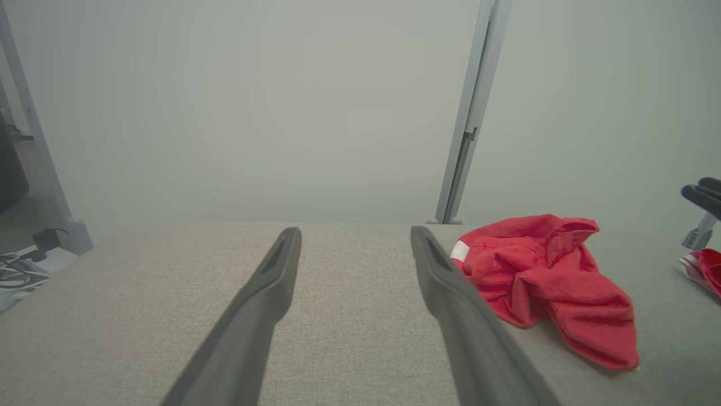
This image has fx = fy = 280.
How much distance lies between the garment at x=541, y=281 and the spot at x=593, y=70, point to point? Approx. 72.9 centimetres.
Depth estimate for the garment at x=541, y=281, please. Approx. 25.0 centimetres.
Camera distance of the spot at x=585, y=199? Approx. 83.5 centimetres.
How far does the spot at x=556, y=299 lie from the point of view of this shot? Approx. 24.6 centimetres.
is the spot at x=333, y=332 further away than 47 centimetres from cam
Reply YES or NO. NO.
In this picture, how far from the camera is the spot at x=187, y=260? Approx. 33.9 centimetres.
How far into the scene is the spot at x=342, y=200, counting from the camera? Approx. 73.9 centimetres.
